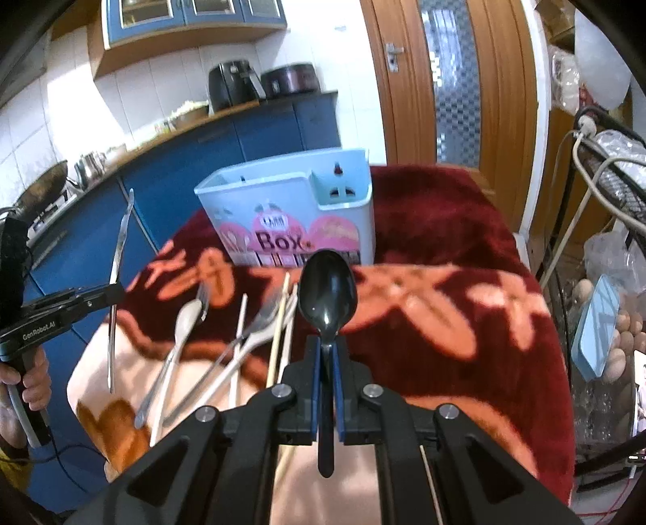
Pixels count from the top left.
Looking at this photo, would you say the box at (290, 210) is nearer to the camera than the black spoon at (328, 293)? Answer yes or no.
No.
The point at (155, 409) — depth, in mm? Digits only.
168
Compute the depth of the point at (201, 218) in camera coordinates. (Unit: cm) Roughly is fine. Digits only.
45
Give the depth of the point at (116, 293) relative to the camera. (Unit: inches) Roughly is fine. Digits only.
7
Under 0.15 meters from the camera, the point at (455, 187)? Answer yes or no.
No.
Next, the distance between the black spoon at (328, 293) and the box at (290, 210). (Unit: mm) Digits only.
136
